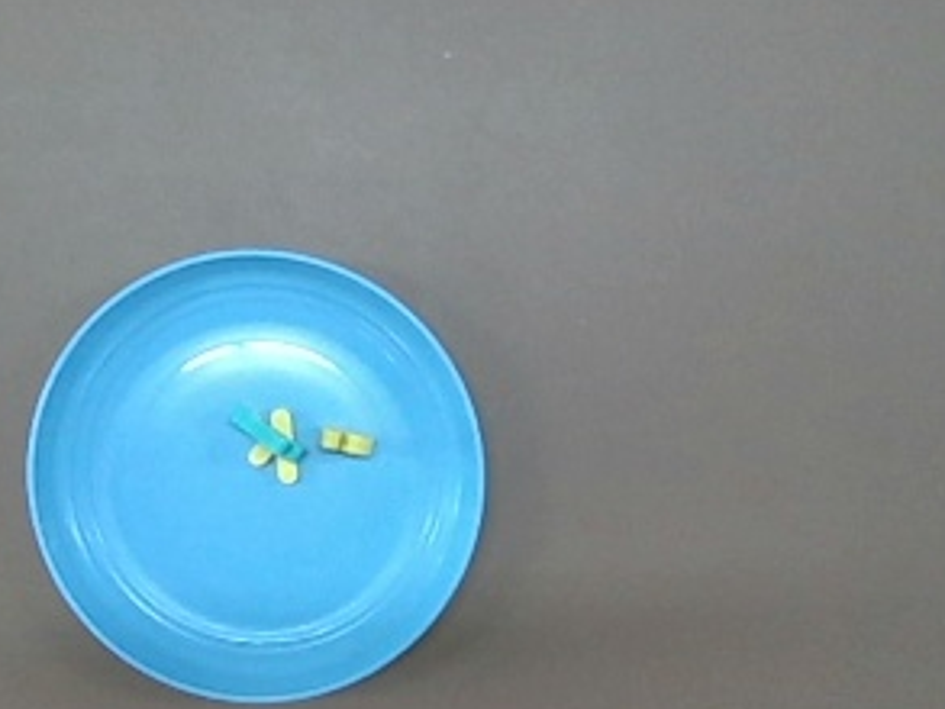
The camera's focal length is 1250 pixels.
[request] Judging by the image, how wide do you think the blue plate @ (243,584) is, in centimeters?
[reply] 19.6 centimeters
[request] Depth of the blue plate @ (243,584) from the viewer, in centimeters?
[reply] 56.3 centimeters
